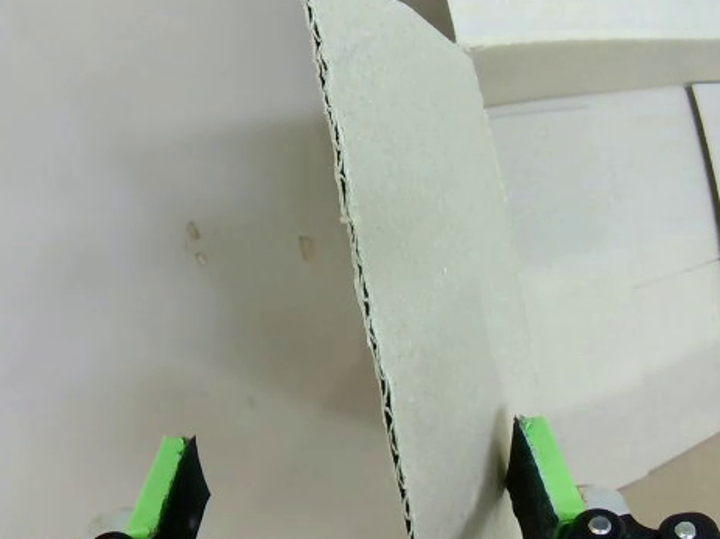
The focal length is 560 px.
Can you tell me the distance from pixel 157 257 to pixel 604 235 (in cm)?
25.4

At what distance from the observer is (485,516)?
133 millimetres

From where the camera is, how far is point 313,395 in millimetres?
284

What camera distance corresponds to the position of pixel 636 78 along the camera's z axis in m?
0.297

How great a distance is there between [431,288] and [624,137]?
0.267 meters

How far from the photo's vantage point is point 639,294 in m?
0.324

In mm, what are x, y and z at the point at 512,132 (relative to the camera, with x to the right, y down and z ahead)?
(87, -77, 308)

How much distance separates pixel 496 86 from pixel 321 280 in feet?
0.434

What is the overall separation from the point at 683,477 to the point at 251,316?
28.6cm

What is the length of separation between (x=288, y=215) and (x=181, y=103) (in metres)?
0.082

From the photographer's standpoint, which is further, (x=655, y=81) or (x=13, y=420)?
(x=655, y=81)

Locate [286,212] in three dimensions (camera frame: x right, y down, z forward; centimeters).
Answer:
(-3.7, -2.9, 28.4)

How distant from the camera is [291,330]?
0.928 feet

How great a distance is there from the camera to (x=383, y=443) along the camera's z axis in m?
0.291

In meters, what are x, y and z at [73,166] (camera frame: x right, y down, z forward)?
(-0.147, -0.054, 0.262)

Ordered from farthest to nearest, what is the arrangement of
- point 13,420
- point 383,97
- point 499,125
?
point 499,125 > point 13,420 > point 383,97

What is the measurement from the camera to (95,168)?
0.265 meters

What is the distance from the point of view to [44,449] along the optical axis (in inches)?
10.03

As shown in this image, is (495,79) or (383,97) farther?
(495,79)

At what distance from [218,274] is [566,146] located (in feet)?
0.694

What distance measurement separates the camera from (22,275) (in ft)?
0.837

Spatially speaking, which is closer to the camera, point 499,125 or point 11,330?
point 11,330

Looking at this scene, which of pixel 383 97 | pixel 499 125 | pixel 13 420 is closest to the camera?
pixel 383 97
